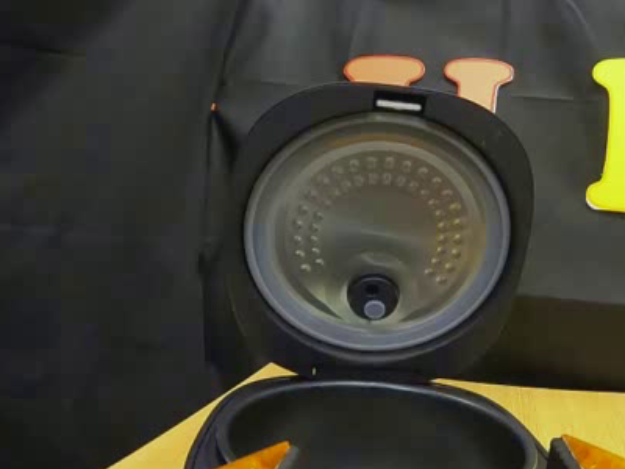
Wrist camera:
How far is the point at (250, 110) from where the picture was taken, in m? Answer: 0.921 m or so.
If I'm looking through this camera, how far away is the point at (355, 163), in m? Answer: Maybe 0.333 m.
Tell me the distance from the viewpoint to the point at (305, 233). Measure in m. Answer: Roughly 0.355 m from the viewpoint.
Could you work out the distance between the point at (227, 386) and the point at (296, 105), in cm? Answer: roughly 78.9 cm
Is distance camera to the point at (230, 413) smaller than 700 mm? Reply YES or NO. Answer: YES
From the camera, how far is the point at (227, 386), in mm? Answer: Its depth is about 948 mm.
